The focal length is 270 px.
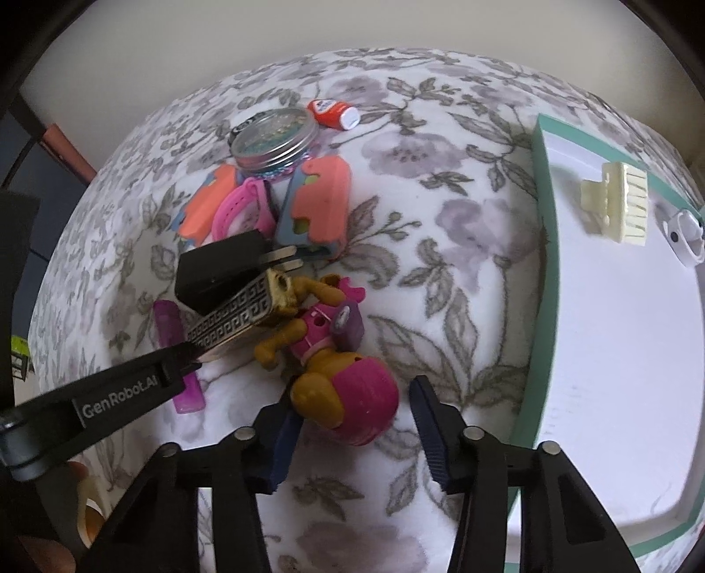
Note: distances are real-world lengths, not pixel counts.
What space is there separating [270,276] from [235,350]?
0.060m

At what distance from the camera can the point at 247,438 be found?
0.072m

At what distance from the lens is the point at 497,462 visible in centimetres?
6.0

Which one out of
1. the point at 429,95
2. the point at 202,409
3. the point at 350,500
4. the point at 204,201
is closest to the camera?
the point at 350,500

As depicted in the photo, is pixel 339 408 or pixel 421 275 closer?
pixel 339 408

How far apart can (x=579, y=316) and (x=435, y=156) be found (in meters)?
0.143

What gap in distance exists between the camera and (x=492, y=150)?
163mm

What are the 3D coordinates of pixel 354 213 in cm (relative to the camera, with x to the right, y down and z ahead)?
(-0.2, -6.1, 16.2)

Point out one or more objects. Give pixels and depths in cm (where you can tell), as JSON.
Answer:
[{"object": "red bottle", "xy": [333, 113], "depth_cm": 18.2}, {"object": "cream hair clip", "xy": [617, 203]}]

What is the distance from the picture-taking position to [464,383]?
0.120 m

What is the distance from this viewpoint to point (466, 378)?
0.394ft

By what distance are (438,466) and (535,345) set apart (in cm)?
8.1

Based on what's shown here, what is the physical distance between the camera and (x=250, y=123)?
0.188m

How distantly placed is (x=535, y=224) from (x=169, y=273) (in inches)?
10.49

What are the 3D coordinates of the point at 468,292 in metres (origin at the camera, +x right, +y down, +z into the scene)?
(0.058, -0.009, 0.133)

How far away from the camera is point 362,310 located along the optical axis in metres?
0.140

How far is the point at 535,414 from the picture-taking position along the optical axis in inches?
3.47

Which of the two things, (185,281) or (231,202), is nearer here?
(185,281)
